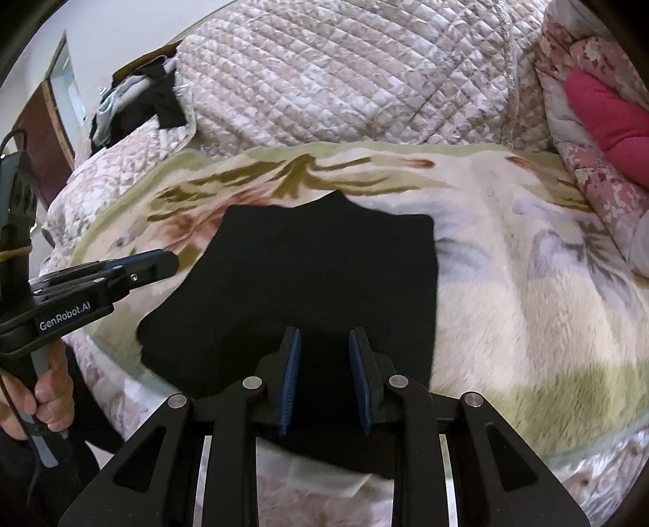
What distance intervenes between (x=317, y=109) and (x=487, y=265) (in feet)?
1.459

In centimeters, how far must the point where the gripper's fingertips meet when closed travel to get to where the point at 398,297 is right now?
5.1

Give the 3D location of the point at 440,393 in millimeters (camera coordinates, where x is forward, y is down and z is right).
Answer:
(116, 67, 65)

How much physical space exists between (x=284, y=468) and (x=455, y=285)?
0.168 metres

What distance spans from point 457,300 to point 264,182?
0.340 meters

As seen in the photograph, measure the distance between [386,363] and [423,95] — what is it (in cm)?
47.1

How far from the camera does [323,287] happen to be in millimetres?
155

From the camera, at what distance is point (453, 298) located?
0.156m

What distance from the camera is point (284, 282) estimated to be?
0.539ft

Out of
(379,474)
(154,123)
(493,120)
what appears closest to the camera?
(379,474)

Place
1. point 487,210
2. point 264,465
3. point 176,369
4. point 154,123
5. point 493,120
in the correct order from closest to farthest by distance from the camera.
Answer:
point 264,465 → point 176,369 → point 487,210 → point 493,120 → point 154,123

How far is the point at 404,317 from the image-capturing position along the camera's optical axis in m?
0.136

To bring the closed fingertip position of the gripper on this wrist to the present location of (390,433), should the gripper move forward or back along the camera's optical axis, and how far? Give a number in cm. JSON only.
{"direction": "back", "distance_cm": 6.7}

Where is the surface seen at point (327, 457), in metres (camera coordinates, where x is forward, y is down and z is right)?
(0.101, 0.094, 0.003)

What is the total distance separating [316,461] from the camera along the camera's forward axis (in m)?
0.112

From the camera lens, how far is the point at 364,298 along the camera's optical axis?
5.72 inches

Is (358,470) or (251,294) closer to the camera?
(358,470)

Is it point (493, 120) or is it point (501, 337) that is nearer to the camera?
point (501, 337)

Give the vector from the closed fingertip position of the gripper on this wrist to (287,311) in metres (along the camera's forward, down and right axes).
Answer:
(0.018, -0.013, -0.022)

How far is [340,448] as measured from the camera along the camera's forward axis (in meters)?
0.100

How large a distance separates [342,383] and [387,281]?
0.226 feet

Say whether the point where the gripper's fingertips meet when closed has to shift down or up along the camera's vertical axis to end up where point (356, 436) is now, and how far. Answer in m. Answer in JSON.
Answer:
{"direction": "down", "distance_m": 0.043}

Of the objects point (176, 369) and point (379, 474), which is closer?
point (379, 474)

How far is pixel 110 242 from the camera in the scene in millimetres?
342

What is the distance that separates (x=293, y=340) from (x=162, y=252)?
0.386 feet

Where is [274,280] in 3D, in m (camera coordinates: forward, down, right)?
(0.167, 0.006, -0.033)

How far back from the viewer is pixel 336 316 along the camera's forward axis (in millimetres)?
139
